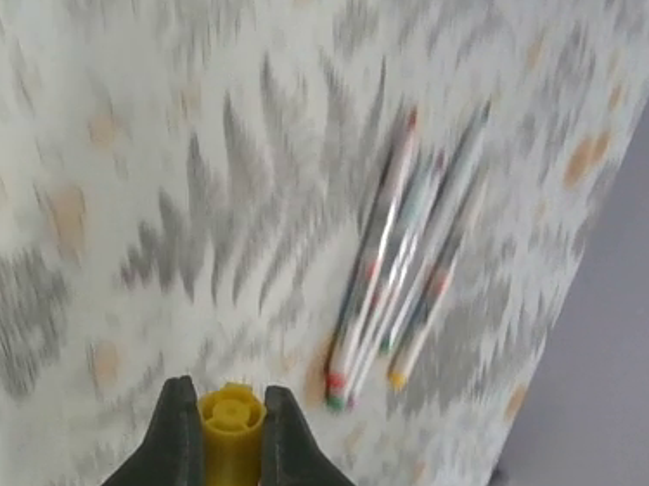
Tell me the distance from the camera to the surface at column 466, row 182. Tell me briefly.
15.7in or so.
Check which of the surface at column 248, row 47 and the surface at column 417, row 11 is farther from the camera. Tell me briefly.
The surface at column 417, row 11 is farther.
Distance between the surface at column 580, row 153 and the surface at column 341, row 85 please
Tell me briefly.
Somewhere around 12.4in.
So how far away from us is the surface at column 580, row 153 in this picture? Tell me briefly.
The surface at column 580, row 153 sits about 21.8in away.
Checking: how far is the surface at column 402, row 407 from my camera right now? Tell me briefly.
Around 18.6in.
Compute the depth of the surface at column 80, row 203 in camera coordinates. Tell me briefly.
Maybe 8.2in.
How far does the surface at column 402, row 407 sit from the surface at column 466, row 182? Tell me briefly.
6.1in or so.
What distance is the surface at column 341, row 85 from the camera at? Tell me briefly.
Estimated at 11.4in.
